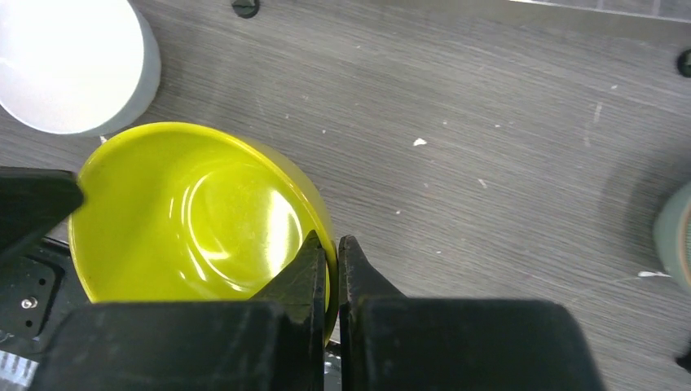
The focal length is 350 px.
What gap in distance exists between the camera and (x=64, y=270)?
31.7 centimetres

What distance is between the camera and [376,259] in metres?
0.309

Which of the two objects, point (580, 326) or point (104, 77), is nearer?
point (104, 77)

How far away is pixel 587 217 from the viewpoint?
30.1 centimetres

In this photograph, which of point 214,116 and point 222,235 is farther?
point 214,116

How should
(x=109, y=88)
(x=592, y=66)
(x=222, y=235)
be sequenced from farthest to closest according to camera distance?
(x=592, y=66) → (x=109, y=88) → (x=222, y=235)

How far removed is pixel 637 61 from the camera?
0.294 meters

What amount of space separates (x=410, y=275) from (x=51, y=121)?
0.986ft

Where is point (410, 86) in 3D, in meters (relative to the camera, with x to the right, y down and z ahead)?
(0.059, -0.097, 0.302)

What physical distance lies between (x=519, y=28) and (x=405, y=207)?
18.0cm

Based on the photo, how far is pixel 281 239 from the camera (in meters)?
0.167

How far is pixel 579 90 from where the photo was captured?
29.7cm

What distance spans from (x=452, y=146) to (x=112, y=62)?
268 millimetres

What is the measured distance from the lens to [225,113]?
1.011 feet

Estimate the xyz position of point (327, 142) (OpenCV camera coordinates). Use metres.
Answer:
(-0.012, -0.049, 0.306)

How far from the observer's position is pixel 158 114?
12.21 inches

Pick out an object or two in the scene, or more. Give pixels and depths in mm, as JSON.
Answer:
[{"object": "lime-yellow bowl", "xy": [195, 212], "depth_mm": 169}]

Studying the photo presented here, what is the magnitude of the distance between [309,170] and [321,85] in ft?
0.245
